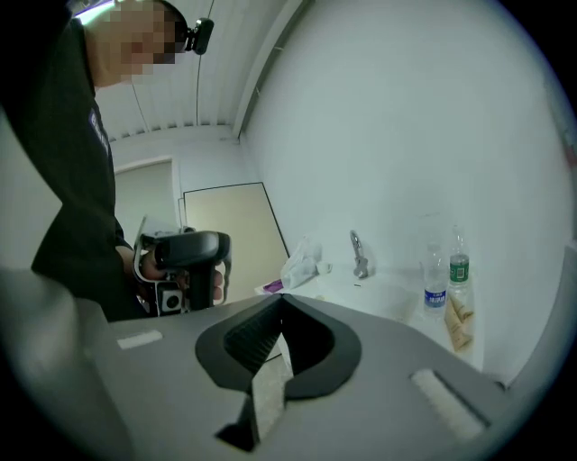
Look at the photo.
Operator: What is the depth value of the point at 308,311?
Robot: 0.08 metres.
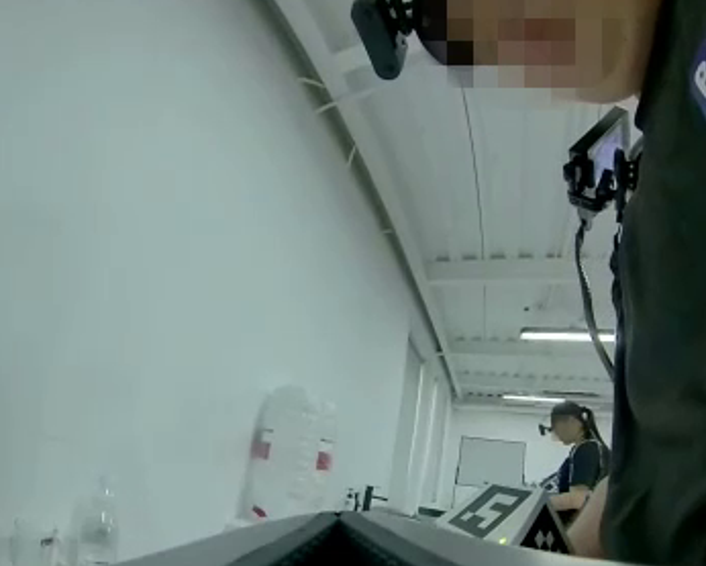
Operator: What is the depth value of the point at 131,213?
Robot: 0.70 metres.
